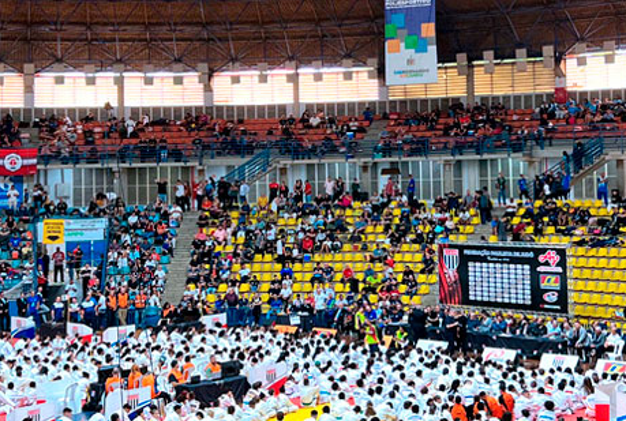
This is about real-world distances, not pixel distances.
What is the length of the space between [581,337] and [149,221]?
79.1 ft

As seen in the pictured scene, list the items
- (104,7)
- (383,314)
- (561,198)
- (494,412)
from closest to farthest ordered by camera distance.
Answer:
(494,412) → (383,314) → (561,198) → (104,7)

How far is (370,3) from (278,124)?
7.90 meters

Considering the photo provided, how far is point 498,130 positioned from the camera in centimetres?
4961

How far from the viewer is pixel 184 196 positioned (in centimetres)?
5059

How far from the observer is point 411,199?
4679 centimetres

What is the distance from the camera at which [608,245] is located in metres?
38.8

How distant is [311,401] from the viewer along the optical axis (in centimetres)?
2631

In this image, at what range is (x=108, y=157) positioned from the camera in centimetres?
5151

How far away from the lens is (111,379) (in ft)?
81.7

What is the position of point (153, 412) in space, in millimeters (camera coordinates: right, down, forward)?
(-3669, 4635, 23742)

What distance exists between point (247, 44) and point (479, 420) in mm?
35785

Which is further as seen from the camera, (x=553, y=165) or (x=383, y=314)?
(x=553, y=165)

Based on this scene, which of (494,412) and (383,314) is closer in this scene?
(494,412)

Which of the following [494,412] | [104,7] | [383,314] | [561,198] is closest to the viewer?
[494,412]

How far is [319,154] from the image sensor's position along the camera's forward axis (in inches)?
2025

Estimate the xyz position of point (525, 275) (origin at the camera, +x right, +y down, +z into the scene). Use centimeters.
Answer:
(613, 189, 3002)

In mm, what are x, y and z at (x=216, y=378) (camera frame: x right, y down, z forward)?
(-2561, 4427, 27312)

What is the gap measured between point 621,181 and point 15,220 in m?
27.4

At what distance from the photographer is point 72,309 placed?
39663 millimetres

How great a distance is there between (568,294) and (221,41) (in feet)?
98.4

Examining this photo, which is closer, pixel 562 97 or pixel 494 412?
pixel 494 412

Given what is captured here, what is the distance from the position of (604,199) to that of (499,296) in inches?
601
